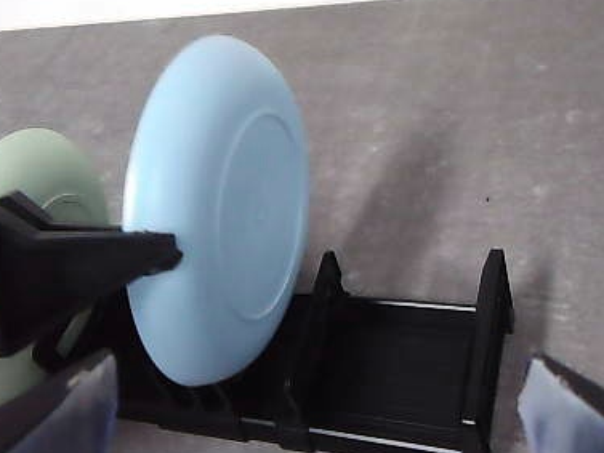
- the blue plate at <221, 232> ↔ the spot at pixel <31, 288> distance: 0.096 m
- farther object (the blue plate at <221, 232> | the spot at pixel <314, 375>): the spot at pixel <314, 375>
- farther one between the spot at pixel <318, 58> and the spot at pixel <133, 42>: the spot at pixel <133, 42>
